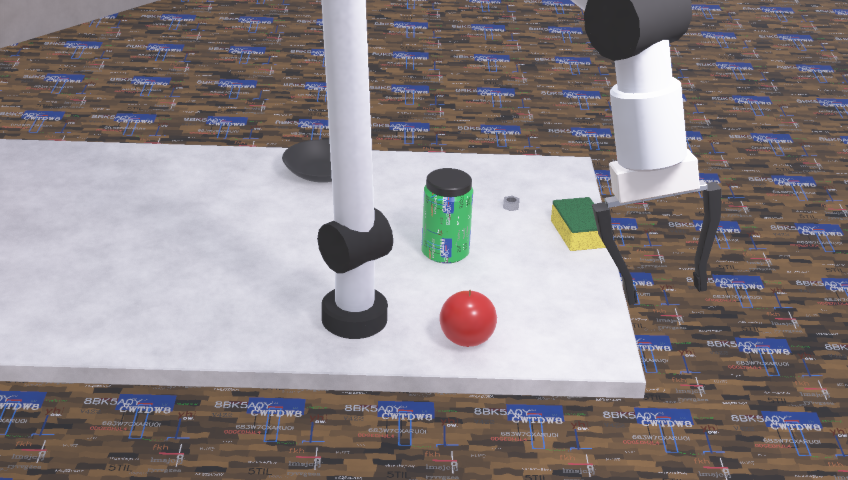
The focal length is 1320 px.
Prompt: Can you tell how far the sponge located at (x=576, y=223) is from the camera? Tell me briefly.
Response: 2.06 metres, roughly.

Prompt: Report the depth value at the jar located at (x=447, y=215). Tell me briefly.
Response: Somewhere near 1.96 metres.

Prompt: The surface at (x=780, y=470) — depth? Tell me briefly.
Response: 2.86 metres.

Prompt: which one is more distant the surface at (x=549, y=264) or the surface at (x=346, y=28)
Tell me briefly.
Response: the surface at (x=549, y=264)

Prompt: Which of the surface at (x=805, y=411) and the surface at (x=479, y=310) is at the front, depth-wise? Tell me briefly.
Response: The surface at (x=479, y=310), it seems.

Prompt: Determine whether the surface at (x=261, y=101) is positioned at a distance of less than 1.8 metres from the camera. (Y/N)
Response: N

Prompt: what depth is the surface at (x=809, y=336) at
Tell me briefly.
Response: Estimated at 3.30 metres.

